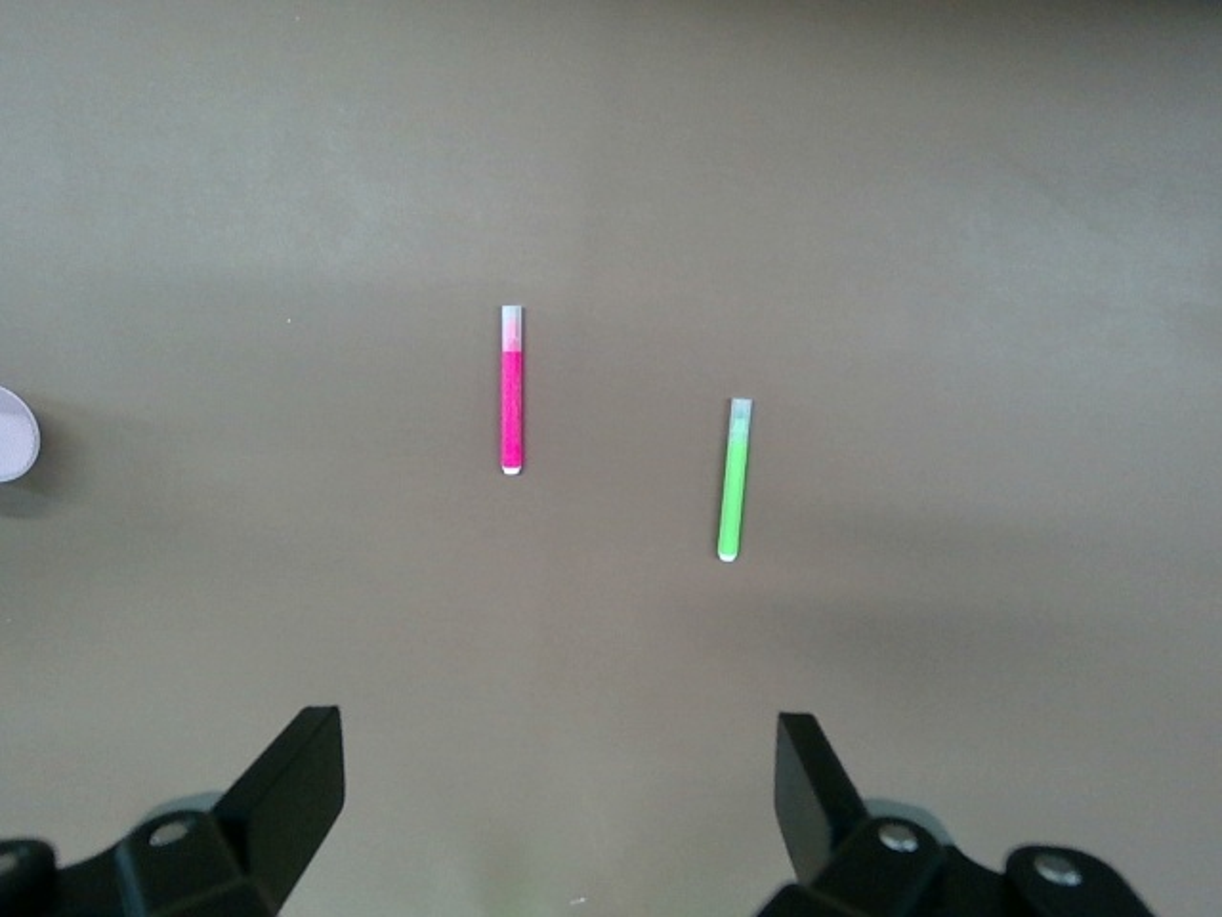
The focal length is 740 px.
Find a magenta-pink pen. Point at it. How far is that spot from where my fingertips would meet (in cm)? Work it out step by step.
Where the fingertips would meet: at (566, 730), depth ≈ 16.4 cm
Magenta-pink pen: at (510, 314), depth ≈ 57.8 cm
Ahead = object depth − fingertip depth = 57.8 − 16.4 = 41.4 cm
Right of the fingertips ≈ -7.1 cm
Down from the fingertips ≈ -17.5 cm
Total distance = √(ahead² + right² + down²) = √(41.4² + (-7.1)² + (-17.5)²) = 45.5 cm
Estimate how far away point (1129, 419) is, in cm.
58.9
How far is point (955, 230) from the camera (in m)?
0.566
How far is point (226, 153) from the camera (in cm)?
56.2
